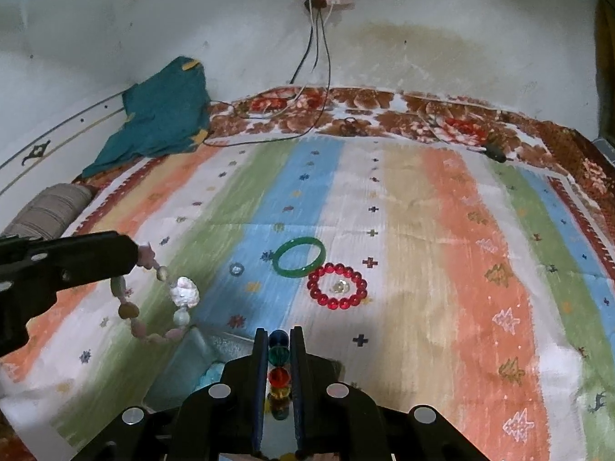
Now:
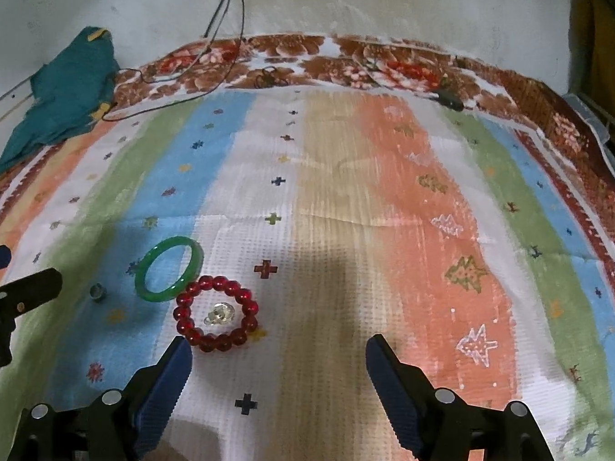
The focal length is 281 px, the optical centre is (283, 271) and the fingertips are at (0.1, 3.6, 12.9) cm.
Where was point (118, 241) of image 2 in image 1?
[249, 237]
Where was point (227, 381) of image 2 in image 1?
[346, 326]
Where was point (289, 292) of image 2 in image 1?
[386, 277]
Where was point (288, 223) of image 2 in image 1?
[382, 236]
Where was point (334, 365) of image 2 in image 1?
[416, 322]
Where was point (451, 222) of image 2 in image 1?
[490, 243]
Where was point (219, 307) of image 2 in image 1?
[340, 282]
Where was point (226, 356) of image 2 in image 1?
[345, 312]
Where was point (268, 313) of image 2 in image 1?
[372, 288]
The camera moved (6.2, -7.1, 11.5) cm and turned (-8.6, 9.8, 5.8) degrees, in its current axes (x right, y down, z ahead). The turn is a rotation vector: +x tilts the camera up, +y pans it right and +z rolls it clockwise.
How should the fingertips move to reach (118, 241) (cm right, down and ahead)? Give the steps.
Same point in image 1: (249, 237)
Lens distortion: too large to triangulate
Estimated depth ≈ 28.6 cm
Right of the camera ≈ -19.3 cm
Down from the camera ≈ -3.5 cm
Offset = (right, down, depth) − fingertips = (-19.3, -3.5, 28.6) − (0.1, 3.6, 12.9) = (-19.4, -7.1, 15.7) cm
Would the fingertips close on that exact spot? no
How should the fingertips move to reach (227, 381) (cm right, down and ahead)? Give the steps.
Same point in image 1: (346, 326)
Lens distortion: small
Corrected for the turn = (346, 326) rotated by (8.6, -9.8, -5.8) degrees = (299, 278)
Shift in y = 278 − 381 = -103 px
Pixels from centre = 278 − 271 = 7 px
Depth = (focal length × move down − pixels from centre × move ahead) ÷ shift = (281 × (-7.1) − 7 × 11.5) ÷ (-103) = (-1995.1 − 80.5) ÷ (-103) = -2075.6 ÷ (-103) = 20.2 cm
Right of the camera ≈ -4.3 cm
Down from the camera ≈ 8.5 cm
Offset = (right, down, depth) − fingertips = (-4.3, 8.5, 20.2) − (0.1, 3.6, 12.9) = (-4.4, 4.9, 7.3) cm
Would the fingertips close on that exact spot? no
